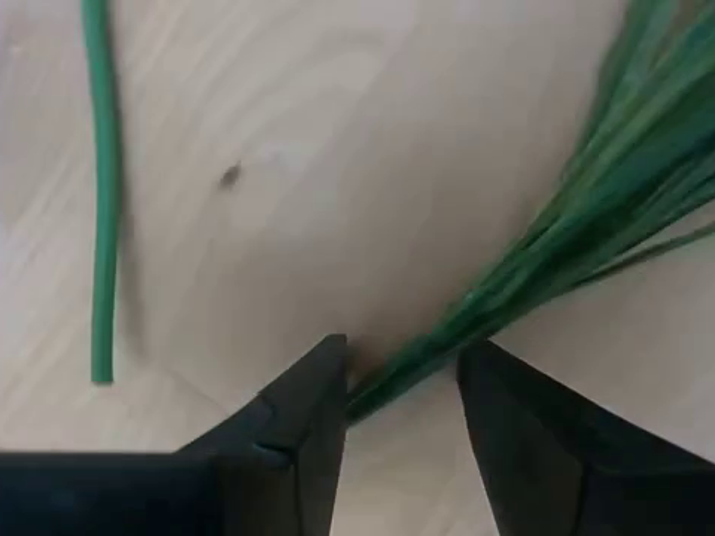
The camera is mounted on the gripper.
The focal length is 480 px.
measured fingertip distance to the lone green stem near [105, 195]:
7.4 cm.
